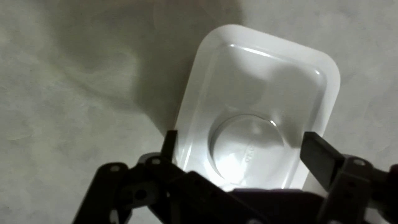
is the spot at <359, 139> closer than 0.18m to the camera
Return a boolean.
False
which is nearer, the spot at <296, 152> or the spot at <10, 35>
Answer in a sentence.
Looking at the spot at <296, 152> and the spot at <10, 35>, the camera sits closer to the spot at <296, 152>.
Let me check the distance from the spot at <359, 139> to the spot at <37, 155>. (Unit: m) Answer in a sentence.
The distance of the spot at <359, 139> from the spot at <37, 155> is about 0.480m.
What's the front-to-back distance from the spot at <195, 197> to the spot at <37, 155>, relative to the camera in m? Answer in a sentence.
Subtracting the depth of the spot at <195, 197> from that of the spot at <37, 155> gives 0.240m.
The spot at <70, 36>: more than 0.15m from the lens or not? Return a boolean.
True
In this picture, how far from the camera is the spot at <134, 54> in m? Answer in a sentence.
Measured from the camera, the spot at <134, 54> is 0.304m away.
How far do you reckon the spot at <296, 152> is from the spot at <134, 54> in m? Answer in a sentence.
A straight line from the spot at <296, 152> to the spot at <134, 54> would be 0.234m long.
